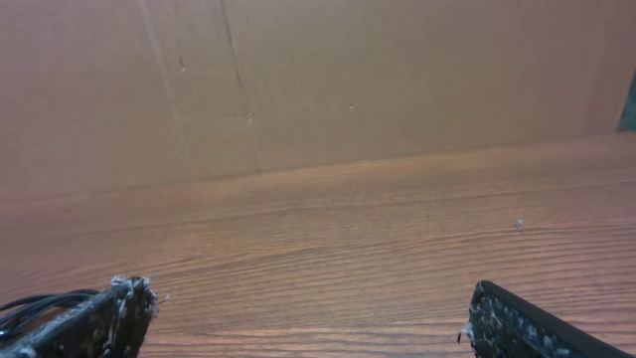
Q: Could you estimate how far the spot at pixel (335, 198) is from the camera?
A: roughly 20.1 inches
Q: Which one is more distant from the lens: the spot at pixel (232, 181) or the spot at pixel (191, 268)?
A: the spot at pixel (232, 181)
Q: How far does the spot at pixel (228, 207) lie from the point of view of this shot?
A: roughly 21.2 inches
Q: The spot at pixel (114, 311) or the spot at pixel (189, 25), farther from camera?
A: the spot at pixel (189, 25)
